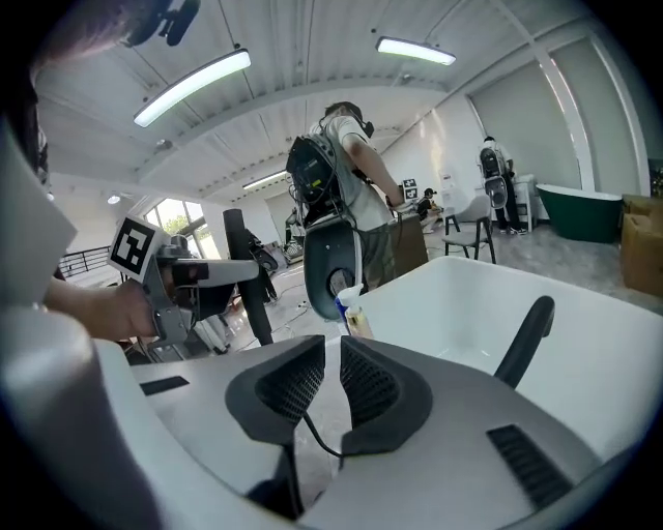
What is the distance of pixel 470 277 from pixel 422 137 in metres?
4.346

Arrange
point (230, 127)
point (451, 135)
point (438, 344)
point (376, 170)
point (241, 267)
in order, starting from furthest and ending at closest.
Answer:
point (451, 135) → point (230, 127) → point (438, 344) → point (376, 170) → point (241, 267)

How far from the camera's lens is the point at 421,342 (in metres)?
0.744

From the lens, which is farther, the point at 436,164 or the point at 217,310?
the point at 436,164

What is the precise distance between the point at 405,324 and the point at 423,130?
180.51 inches

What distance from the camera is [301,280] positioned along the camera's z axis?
3391 millimetres

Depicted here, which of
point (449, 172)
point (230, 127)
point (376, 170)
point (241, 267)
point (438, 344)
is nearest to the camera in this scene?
point (241, 267)

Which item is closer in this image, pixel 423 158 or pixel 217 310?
pixel 217 310

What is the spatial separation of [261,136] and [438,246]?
3756mm

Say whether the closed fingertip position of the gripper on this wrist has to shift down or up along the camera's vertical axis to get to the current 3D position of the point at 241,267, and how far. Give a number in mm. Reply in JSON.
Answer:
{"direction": "up", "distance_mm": 43}

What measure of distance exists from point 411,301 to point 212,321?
2251 millimetres

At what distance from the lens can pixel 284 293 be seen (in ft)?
9.701

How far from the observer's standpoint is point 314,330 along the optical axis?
1570 millimetres

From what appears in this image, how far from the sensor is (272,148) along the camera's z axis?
116.41 inches

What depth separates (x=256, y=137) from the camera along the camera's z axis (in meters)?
2.323

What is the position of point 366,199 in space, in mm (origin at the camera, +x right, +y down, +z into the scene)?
(160, -288, 719)

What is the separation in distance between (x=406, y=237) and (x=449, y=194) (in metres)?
2.750

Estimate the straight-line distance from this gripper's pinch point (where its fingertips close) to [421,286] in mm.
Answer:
818

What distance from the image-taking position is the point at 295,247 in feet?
18.303

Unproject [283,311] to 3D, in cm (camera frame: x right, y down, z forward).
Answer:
(-73.6, 77.2, 223.1)

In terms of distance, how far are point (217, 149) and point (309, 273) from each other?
3.120m

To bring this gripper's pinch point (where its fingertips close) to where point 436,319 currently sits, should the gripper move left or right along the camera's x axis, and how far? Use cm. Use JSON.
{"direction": "right", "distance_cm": 58.4}

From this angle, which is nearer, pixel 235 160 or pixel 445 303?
pixel 445 303

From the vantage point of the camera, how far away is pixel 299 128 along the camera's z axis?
258.3 cm

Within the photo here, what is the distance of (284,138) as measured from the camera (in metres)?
2.723

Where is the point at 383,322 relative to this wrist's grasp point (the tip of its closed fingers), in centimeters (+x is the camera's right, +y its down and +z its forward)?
(26.7, 26.8, 64.2)

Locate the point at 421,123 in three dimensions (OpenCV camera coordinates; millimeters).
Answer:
(2206, -3392, 2890)
